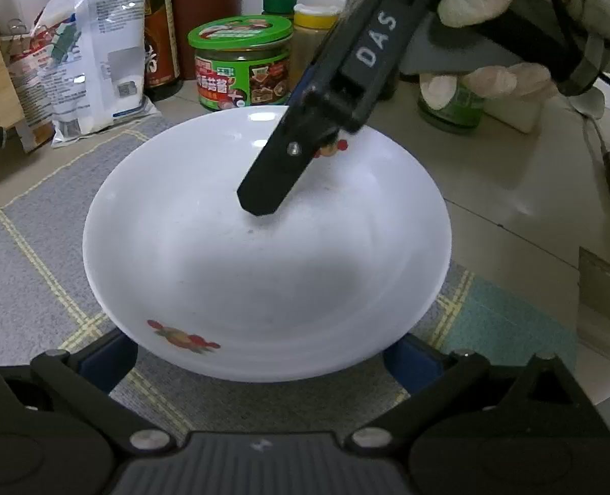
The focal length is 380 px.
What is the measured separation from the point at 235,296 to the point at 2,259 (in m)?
0.18

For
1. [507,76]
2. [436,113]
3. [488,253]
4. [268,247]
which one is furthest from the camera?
[436,113]

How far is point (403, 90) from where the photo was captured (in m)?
0.42

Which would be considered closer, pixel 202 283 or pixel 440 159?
pixel 202 283

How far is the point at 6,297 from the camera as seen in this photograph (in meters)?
0.18

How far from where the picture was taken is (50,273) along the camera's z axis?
203mm

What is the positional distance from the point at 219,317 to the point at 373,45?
0.414 ft

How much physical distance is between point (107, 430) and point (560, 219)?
1.166 ft

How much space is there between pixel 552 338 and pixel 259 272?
0.19 meters

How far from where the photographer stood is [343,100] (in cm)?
10.2

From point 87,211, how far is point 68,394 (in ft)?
0.70

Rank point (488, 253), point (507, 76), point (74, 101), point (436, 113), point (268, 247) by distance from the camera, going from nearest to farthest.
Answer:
point (507, 76) < point (268, 247) < point (488, 253) < point (74, 101) < point (436, 113)

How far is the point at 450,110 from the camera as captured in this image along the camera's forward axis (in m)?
0.34

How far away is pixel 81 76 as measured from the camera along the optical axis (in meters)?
0.27

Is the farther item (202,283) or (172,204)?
(172,204)

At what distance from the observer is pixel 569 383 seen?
0.07 metres

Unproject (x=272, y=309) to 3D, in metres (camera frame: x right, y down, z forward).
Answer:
(-0.015, 0.029, 0.172)

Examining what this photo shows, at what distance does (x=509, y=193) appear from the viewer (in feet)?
0.98

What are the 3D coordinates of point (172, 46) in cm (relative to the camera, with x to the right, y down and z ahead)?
(-13.4, -21.1, 33.7)

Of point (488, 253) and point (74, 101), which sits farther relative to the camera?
point (74, 101)

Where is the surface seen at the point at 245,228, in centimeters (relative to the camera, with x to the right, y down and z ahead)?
(-3.3, -1.1, 20.8)

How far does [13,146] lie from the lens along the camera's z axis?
302mm

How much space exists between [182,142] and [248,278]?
9.0 centimetres
